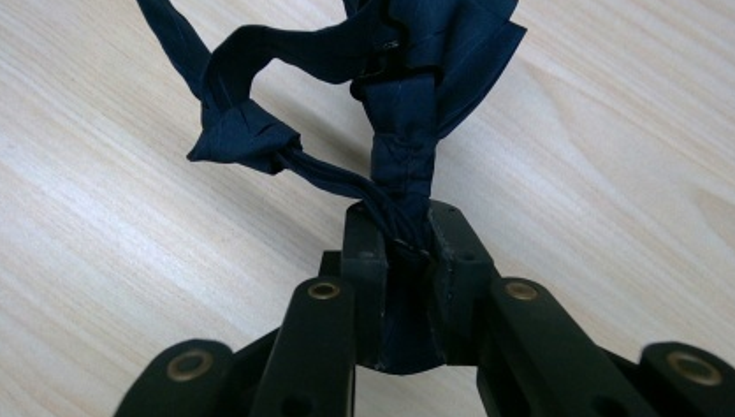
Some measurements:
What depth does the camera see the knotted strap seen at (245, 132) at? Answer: 9.2 cm
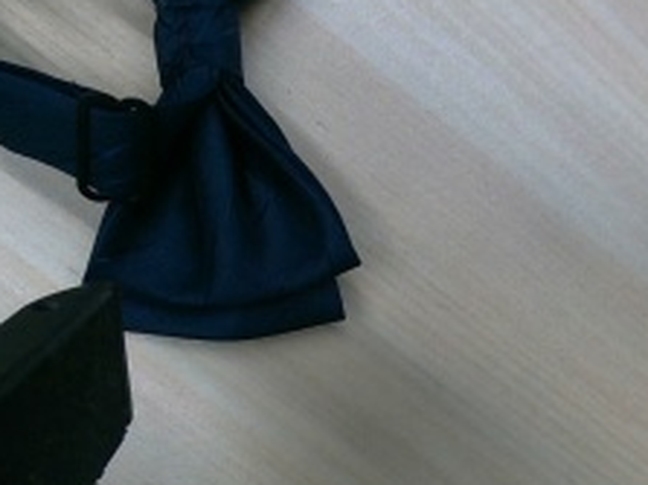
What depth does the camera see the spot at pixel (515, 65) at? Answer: 14.9 cm
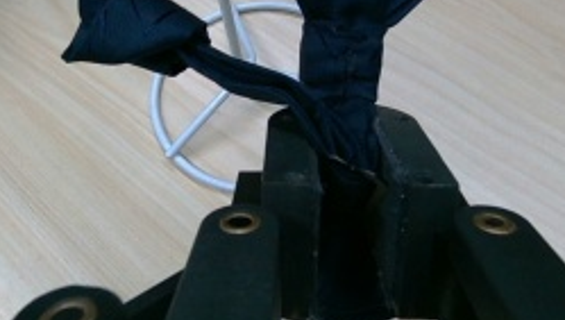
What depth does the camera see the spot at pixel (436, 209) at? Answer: 7.7 cm
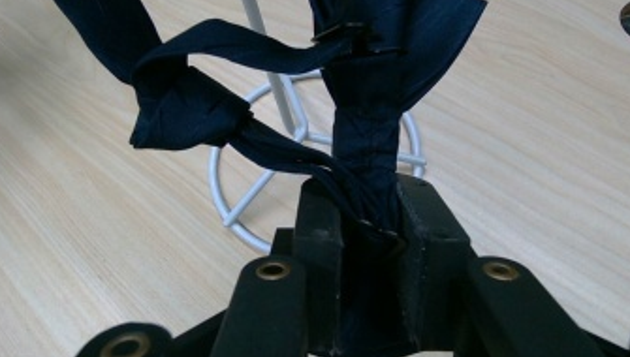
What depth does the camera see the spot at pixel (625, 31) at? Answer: 28.5 cm
